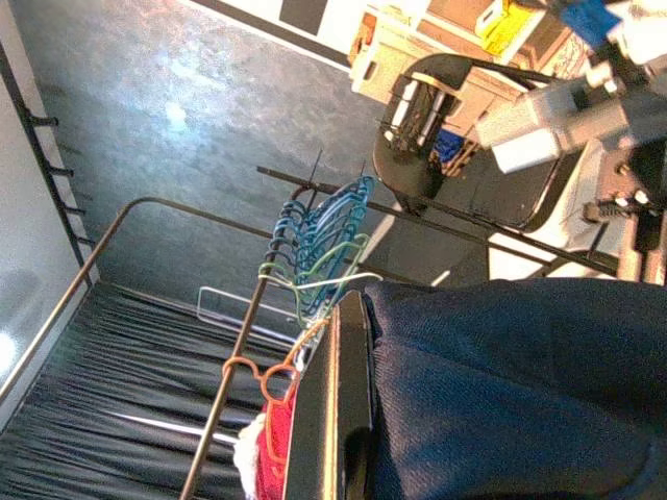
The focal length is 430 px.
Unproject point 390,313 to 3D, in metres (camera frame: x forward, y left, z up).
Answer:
(0.087, -0.011, -0.013)

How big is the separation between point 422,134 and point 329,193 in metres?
0.28

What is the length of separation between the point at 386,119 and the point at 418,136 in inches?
4.24

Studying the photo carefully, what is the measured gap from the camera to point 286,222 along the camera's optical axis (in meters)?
0.96

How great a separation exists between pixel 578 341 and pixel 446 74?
42.84 inches

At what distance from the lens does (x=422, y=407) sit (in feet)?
0.22

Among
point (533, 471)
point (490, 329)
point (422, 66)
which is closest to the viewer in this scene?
point (533, 471)

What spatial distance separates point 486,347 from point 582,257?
955 millimetres

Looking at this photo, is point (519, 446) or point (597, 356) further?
point (597, 356)

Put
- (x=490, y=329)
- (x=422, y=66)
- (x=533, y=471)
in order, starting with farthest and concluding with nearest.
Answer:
1. (x=422, y=66)
2. (x=490, y=329)
3. (x=533, y=471)

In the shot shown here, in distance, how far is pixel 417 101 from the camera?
1.04 meters

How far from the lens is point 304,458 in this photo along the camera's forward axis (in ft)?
0.23

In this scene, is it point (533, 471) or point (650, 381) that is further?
point (650, 381)

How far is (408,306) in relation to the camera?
0.285ft

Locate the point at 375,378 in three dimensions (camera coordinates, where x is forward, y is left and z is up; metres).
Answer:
(0.074, -0.007, -0.023)

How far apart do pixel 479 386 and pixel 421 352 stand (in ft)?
0.04

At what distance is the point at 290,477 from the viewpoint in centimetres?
7.4

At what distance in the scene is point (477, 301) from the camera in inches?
3.44

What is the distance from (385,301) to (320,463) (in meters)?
0.04

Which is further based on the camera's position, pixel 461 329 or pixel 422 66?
pixel 422 66

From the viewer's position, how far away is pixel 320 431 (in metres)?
0.07

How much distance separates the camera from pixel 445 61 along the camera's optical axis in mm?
1063

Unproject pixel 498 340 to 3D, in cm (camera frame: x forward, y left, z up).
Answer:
(8.2, -3.2, -1.8)
